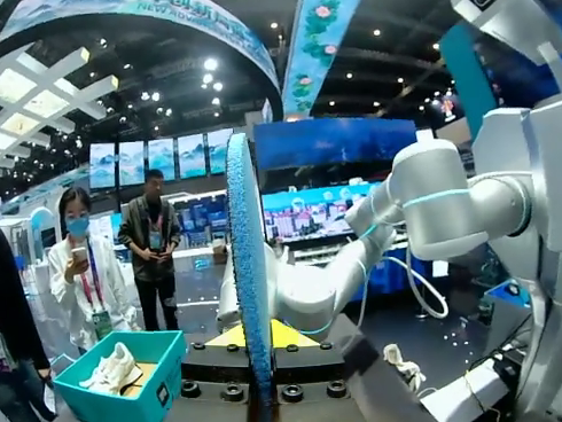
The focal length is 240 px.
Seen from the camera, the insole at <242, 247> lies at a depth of 7.3 cm.
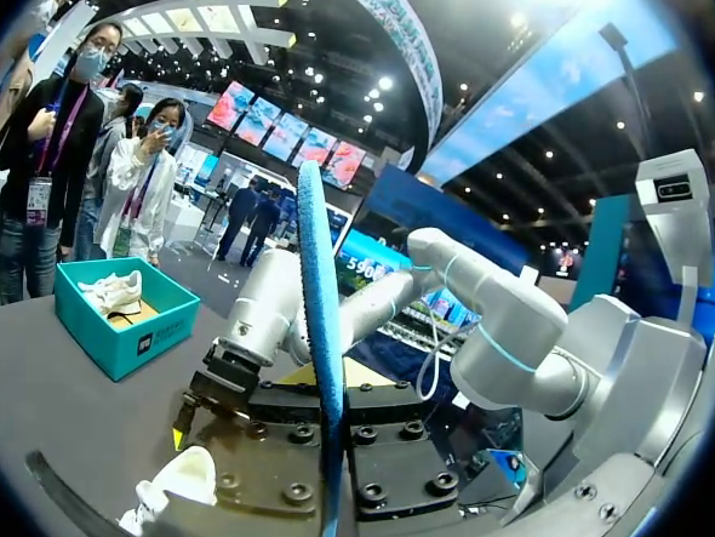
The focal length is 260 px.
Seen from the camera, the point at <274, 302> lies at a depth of 36.9 cm.
